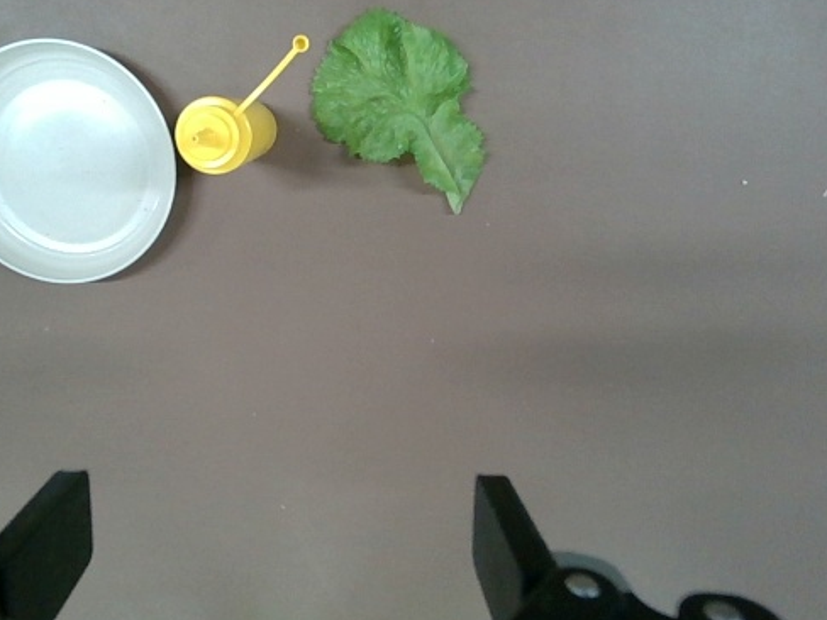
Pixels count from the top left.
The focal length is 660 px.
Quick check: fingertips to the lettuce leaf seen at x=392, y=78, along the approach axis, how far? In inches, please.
14.5
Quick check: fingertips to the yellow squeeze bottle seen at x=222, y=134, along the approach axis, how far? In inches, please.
9.5
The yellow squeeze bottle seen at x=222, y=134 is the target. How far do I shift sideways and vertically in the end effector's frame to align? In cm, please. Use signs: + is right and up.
(-5.1, 10.2)
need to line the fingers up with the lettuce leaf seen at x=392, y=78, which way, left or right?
right
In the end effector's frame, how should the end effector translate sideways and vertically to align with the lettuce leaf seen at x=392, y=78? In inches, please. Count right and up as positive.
(2.5, 6.0)
